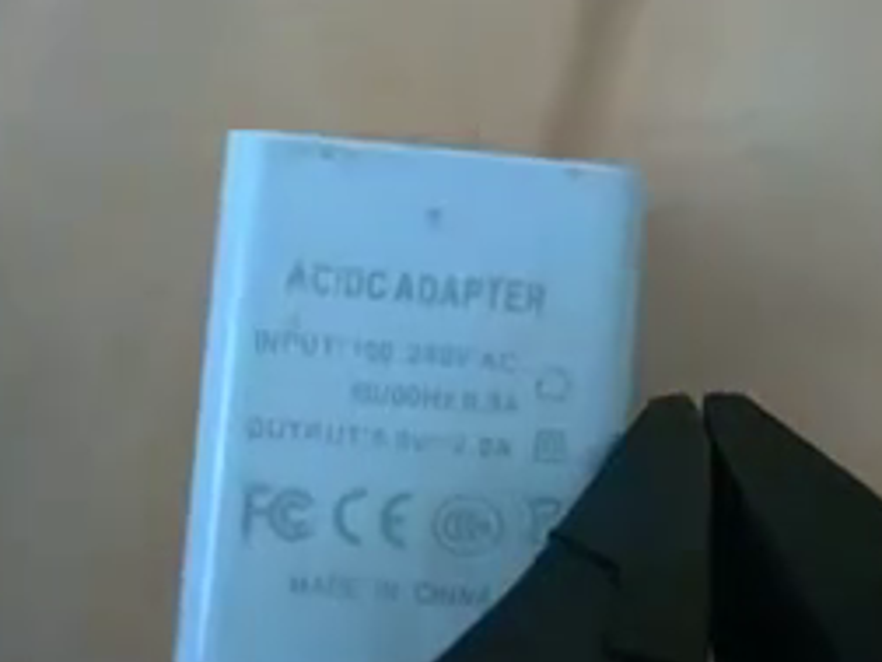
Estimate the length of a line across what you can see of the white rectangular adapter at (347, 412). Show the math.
True size ~ 3.4 cm
Edge pixels: (201, 399), (612, 438)
Size in pixels = sqrt((612 - 201)**2 + (438 - 399)**2) = 413 px
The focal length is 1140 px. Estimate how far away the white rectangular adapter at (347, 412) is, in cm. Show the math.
Depth = focal length * true size / size in pixels = 1140 * 3.4 / 413 = 9.4 cm
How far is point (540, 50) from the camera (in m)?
0.11
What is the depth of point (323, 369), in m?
0.09
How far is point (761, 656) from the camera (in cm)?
7.8
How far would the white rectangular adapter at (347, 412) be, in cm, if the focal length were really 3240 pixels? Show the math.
Depth = focal length * true size / size in pixels = 3240 * 3.4 / 413 = 26.7 cm
